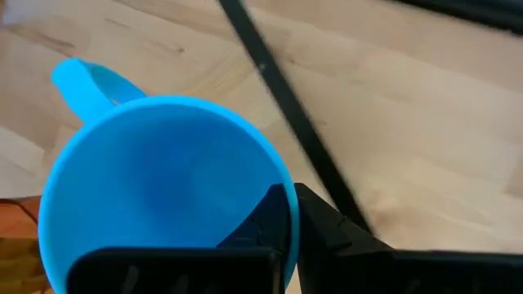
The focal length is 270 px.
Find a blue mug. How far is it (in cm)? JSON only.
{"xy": [167, 167], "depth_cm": 13.1}
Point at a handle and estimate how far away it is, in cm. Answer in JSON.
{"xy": [90, 98], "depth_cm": 9.8}
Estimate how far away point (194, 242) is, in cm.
13.4
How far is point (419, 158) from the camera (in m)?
0.270
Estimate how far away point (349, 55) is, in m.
0.285
